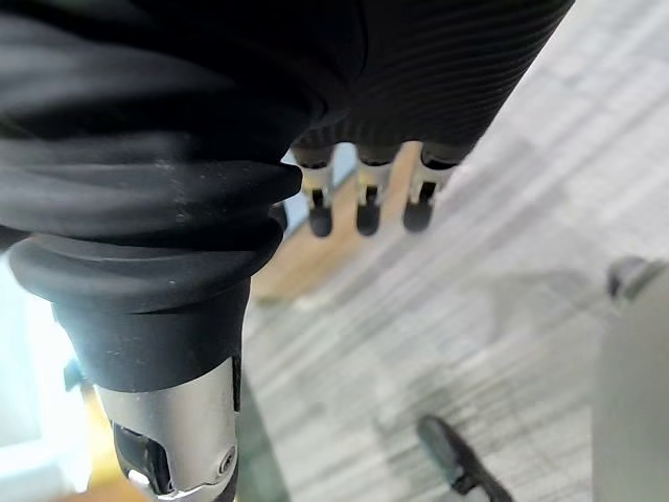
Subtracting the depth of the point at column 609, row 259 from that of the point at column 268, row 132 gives -44.1 centimetres.
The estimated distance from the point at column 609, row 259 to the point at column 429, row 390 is 37.9 centimetres.
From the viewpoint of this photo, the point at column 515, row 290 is 56.6 centimetres away.
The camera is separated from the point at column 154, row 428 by 8.1 centimetres.
